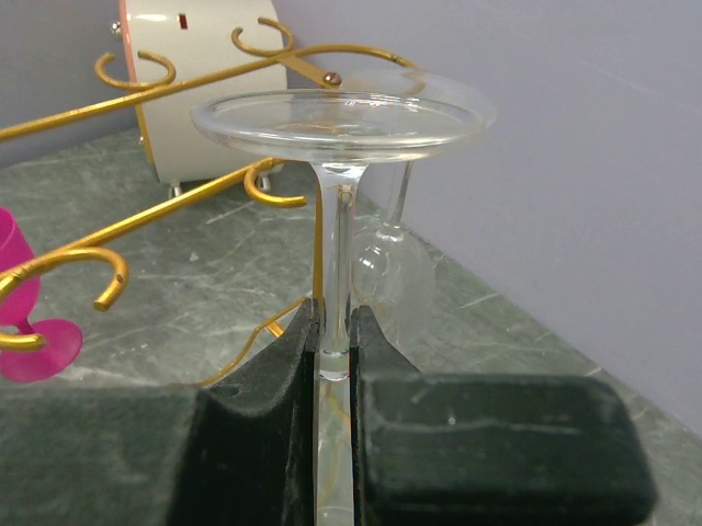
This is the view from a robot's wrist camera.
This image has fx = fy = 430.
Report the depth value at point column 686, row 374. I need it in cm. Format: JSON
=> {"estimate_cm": 45.4}
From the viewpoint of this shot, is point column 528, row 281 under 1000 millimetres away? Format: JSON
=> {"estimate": true}
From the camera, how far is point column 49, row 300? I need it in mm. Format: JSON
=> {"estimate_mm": 487}
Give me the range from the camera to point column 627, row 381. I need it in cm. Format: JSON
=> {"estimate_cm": 50.6}
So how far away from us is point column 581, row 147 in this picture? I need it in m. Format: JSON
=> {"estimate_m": 0.418}
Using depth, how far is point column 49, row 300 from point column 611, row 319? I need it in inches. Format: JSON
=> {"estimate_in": 25.2}
